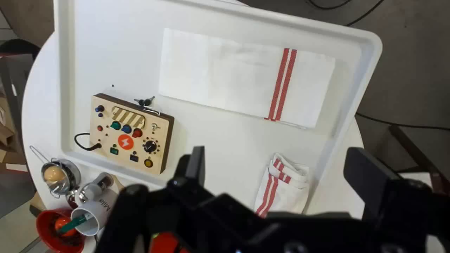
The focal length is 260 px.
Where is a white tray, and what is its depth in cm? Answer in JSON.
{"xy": [210, 140], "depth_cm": 59.2}
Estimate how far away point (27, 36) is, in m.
1.461
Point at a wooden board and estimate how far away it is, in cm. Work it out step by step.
Position in the image: (135, 144)
Endpoints: (90, 122), (168, 147)
Size in the image = √((168 - 90)² + (147 - 122)²) = 82 px
True size ≈ 20.0 cm
Depth = focal length · true size / size in the image = 260 · 20.0 / 82 = 63.4 cm
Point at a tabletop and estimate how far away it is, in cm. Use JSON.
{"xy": [42, 84], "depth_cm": 65.1}
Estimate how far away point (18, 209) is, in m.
0.940
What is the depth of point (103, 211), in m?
0.666
